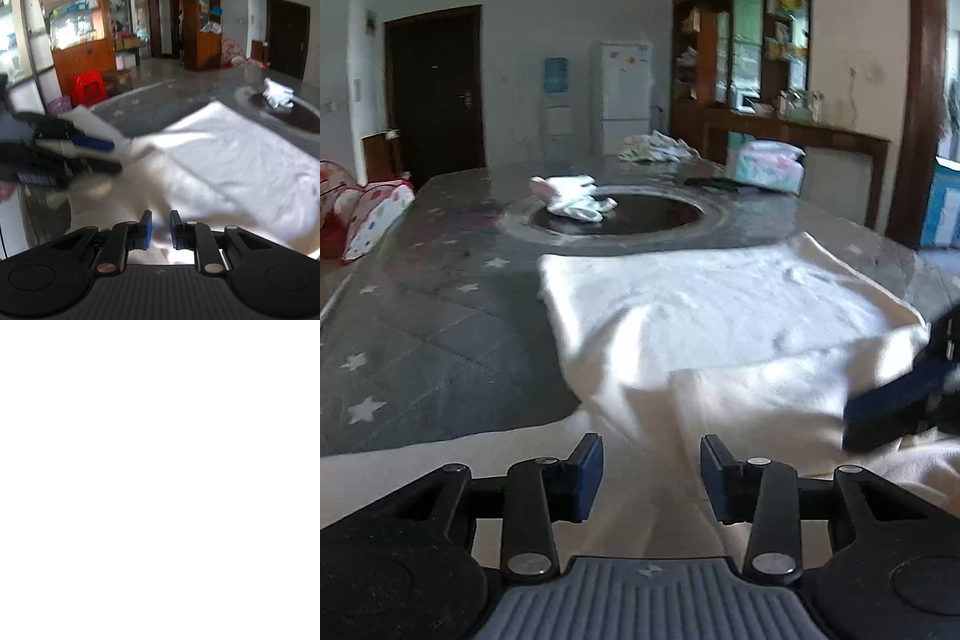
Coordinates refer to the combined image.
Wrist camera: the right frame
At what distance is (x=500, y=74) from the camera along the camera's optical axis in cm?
362.2

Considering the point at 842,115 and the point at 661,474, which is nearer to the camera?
the point at 661,474

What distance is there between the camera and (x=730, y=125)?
206.2 cm

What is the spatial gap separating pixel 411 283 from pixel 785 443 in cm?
36.5

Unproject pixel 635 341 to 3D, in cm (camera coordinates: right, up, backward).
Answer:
(-0.3, -1.3, -26.4)

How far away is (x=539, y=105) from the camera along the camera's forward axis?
3883mm

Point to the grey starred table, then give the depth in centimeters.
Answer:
(424, 317), 30.9 centimeters

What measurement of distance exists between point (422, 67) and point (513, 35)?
0.999 m

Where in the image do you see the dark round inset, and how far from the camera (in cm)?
(626,217), 54.8 cm

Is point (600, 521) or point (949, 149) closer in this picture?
point (600, 521)

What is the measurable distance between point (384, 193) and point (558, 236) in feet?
9.043

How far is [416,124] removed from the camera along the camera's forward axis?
361.6 cm

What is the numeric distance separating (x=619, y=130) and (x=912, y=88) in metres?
2.853

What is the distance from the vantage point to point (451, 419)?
20.9 cm

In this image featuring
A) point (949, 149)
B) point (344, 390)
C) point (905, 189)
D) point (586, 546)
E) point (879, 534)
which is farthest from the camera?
point (949, 149)

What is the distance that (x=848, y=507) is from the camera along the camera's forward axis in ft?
0.231

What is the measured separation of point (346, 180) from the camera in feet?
8.993

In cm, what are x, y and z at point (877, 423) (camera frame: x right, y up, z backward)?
(10.3, -4.4, -15.7)

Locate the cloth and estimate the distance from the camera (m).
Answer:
[721, 307], 0.308 m

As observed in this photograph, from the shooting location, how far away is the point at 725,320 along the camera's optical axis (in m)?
0.293
